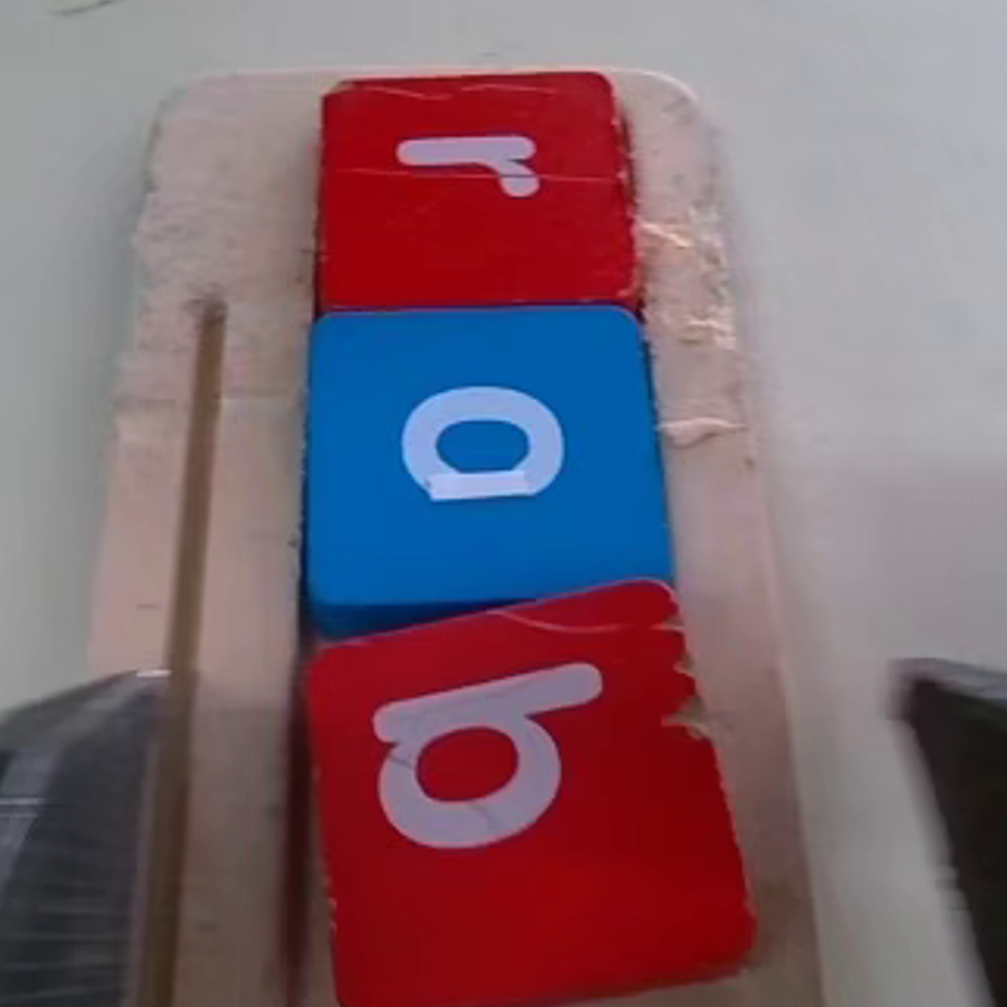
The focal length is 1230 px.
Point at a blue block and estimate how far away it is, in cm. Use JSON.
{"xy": [447, 509], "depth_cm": 10.3}
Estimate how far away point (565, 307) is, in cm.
11.2
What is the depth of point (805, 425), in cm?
11.9
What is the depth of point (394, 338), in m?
0.11
